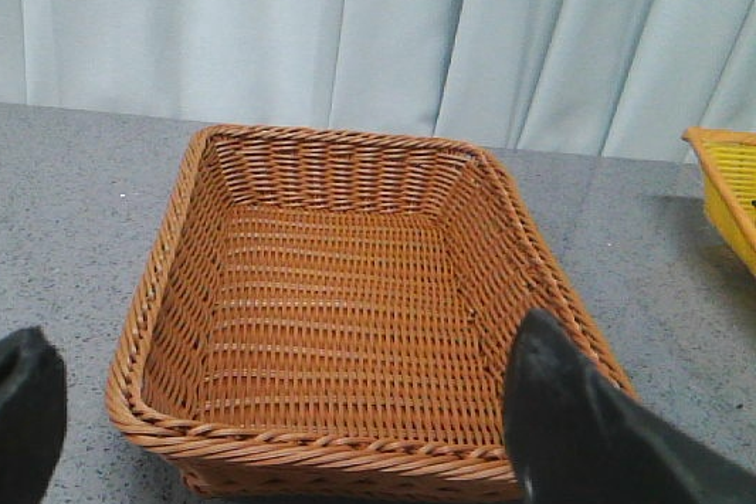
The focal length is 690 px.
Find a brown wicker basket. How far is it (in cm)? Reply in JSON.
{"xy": [338, 287], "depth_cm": 47.3}
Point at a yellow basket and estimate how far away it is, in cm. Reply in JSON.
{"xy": [725, 152], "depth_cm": 60.8}
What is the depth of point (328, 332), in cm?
42.9
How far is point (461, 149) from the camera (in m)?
0.558
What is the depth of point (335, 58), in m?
0.706
